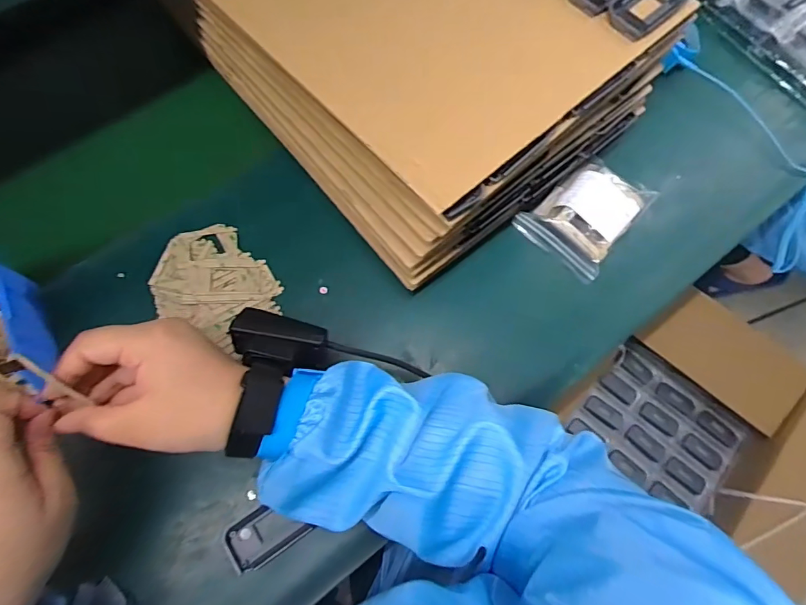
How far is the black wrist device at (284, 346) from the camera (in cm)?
34.5
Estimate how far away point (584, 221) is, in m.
0.43
